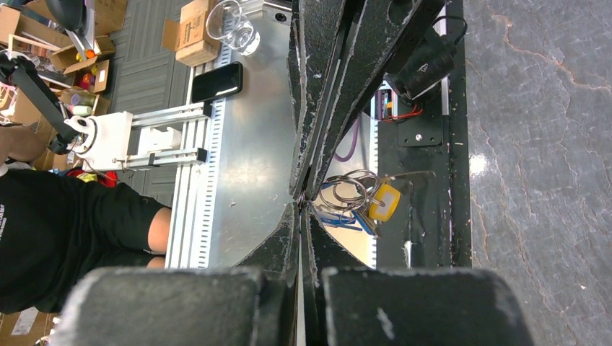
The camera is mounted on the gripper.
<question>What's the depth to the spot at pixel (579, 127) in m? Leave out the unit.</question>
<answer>0.424</answer>
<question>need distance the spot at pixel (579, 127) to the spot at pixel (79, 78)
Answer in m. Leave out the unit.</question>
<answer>3.026</answer>
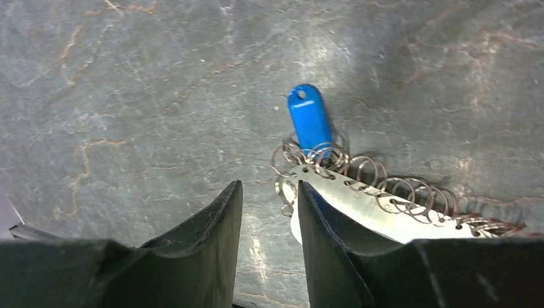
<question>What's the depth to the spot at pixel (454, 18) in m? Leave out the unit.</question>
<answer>0.133</answer>
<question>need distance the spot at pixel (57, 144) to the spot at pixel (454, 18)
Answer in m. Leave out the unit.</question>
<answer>0.397</answer>
